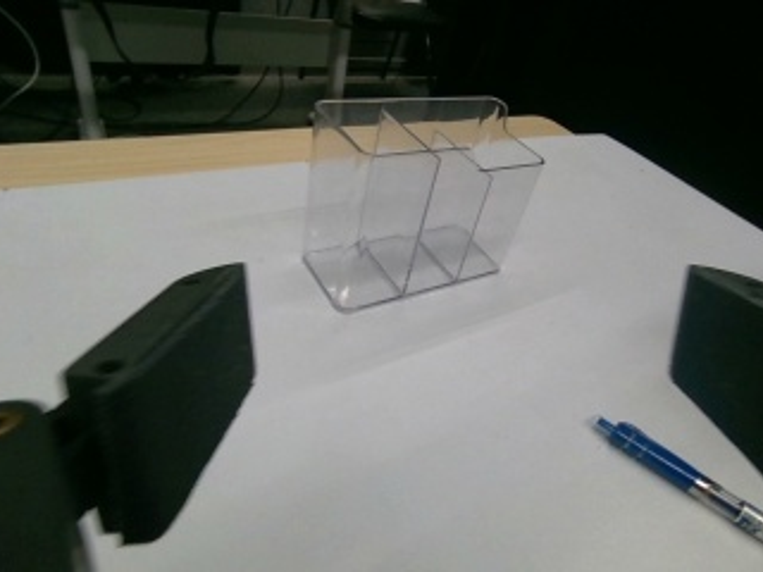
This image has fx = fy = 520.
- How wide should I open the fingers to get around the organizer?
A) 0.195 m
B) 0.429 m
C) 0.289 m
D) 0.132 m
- D)
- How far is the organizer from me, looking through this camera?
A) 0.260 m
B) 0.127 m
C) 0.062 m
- A)
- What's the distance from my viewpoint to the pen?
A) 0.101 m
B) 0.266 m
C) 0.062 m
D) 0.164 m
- B)
